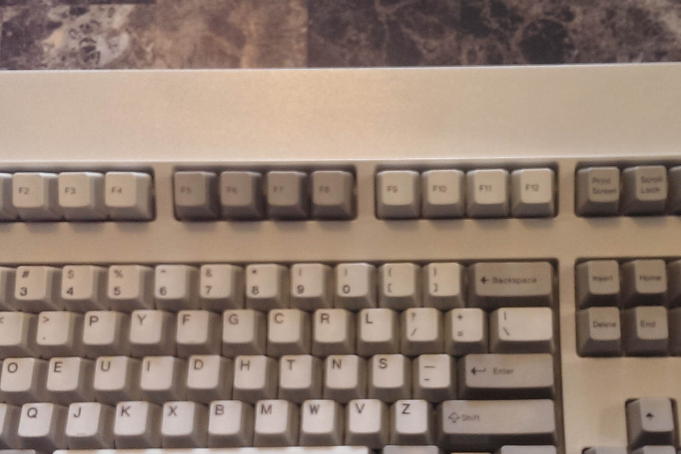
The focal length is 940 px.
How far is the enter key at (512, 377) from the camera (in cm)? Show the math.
Opposite edges: (459, 376), (554, 376)
Physical size ~ 3.9 cm
Apparent size = 554 - 459 = 95 px
Distance from the camera = focal length * physical size / apparent size = 940 * 3.9 / 95 = 38.6 cm
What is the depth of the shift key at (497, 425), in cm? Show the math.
Opposite edges: (440, 426), (556, 425)
Physical size ~ 4.8 cm
Apparent size = sqrt((556 - 440)**2 + (426 - 425)**2) = 116 px
Distance from the camera = focal length * physical size / apparent size = 940 * 4.8 / 116 = 38.9 cm
